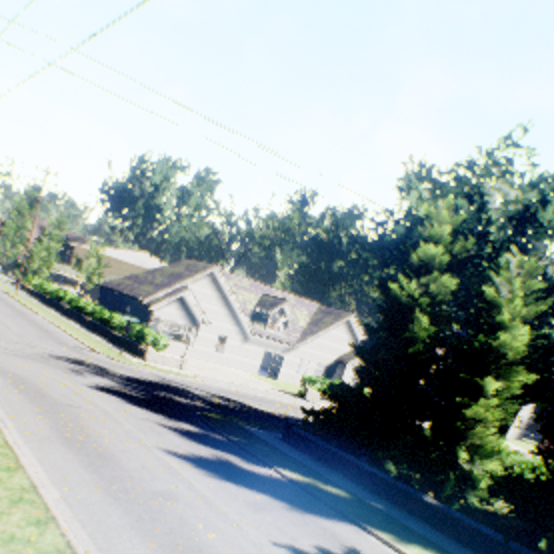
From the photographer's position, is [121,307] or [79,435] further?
[121,307]

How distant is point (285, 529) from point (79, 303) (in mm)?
42768

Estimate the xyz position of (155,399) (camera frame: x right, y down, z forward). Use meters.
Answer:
(-5.33, 5.38, 27.08)

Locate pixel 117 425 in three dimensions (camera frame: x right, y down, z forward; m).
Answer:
(-5.22, 4.85, 20.05)

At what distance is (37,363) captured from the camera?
88.8ft

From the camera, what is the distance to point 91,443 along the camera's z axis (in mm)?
16952

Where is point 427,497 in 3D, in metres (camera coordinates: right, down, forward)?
(4.77, 7.05, 19.59)

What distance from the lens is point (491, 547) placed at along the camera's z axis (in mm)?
17202

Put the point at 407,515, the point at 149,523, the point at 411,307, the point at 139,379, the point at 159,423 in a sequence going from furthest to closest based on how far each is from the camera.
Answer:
the point at 139,379 > the point at 411,307 > the point at 159,423 > the point at 407,515 > the point at 149,523

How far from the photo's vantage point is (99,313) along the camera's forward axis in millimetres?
49612

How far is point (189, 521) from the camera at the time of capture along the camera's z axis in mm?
13065

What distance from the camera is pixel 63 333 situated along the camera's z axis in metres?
41.8

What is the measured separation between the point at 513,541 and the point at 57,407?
14554 mm

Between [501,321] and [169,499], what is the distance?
485 inches

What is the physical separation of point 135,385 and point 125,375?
7.78 feet

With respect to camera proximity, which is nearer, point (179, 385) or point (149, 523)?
point (149, 523)

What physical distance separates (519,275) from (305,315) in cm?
4075

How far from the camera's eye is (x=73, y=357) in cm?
3206

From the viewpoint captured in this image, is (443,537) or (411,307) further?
(411,307)

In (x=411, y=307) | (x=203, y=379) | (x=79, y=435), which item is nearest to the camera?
(x=79, y=435)

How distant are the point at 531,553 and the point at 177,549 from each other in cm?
1032

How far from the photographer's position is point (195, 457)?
18971 millimetres

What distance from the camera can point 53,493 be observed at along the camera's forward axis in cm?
1232
